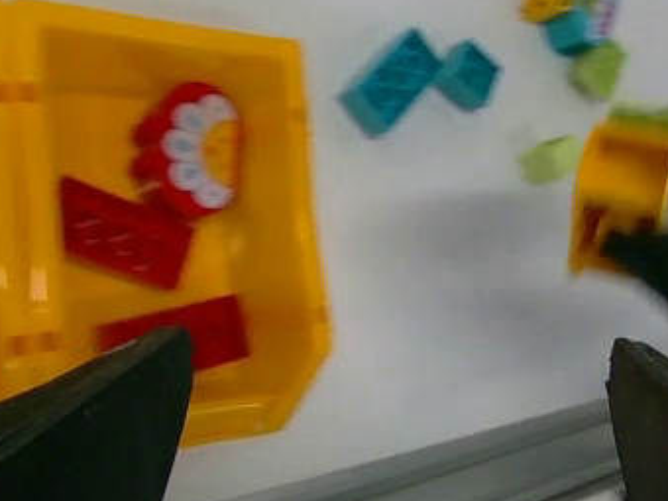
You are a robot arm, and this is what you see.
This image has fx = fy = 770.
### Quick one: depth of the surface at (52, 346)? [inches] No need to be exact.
11 inches

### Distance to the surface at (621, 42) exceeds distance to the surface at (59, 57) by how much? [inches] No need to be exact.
11 inches

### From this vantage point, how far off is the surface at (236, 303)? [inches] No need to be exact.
15 inches

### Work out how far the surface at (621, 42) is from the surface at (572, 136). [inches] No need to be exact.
6 inches

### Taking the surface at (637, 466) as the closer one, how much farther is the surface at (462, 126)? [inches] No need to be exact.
15 inches

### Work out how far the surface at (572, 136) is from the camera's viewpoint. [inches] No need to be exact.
20 inches

